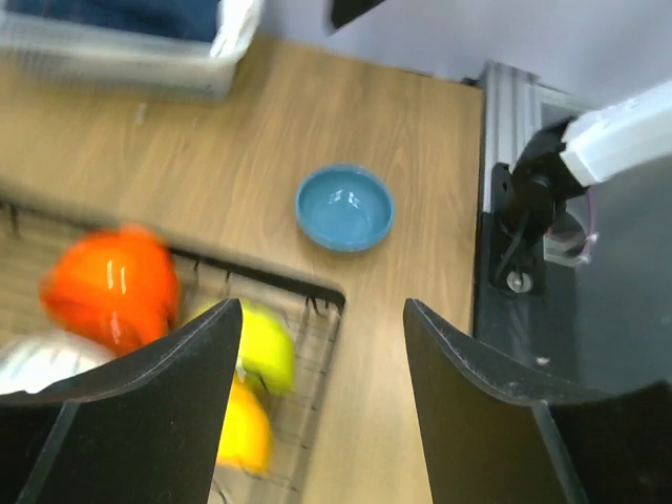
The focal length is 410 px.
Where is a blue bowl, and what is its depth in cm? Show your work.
Location: (343, 202)
Edges: (296, 207), (393, 207)
Apparent size = 393 − 296 = 97 px
True size ≈ 11.6 cm
Depth = focal length × true size ÷ apparent size = 410 × 11.6 ÷ 97 = 49.0 cm
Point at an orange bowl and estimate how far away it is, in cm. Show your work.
Location: (110, 291)
Edges: (83, 335), (157, 237)
Apparent size = √((157 − 83)² + (335 − 237)²) = 123 px
True size ≈ 10.7 cm
Depth = focal length × true size ÷ apparent size = 410 × 10.7 ÷ 123 = 35.7 cm
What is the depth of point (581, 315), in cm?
49.7
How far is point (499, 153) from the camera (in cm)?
60.4
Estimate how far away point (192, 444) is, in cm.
10.0
